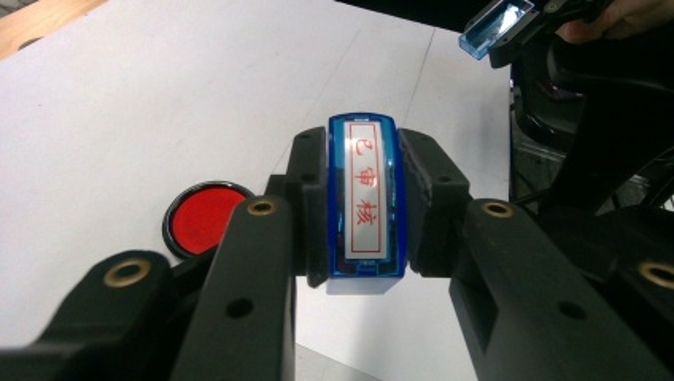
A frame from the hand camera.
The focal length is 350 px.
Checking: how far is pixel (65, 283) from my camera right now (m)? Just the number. 0.218
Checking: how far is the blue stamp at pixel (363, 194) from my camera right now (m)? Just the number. 0.099
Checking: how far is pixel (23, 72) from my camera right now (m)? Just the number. 0.328
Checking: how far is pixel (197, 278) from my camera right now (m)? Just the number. 0.075
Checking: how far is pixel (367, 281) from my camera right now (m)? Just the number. 0.102
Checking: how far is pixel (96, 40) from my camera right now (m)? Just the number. 0.371
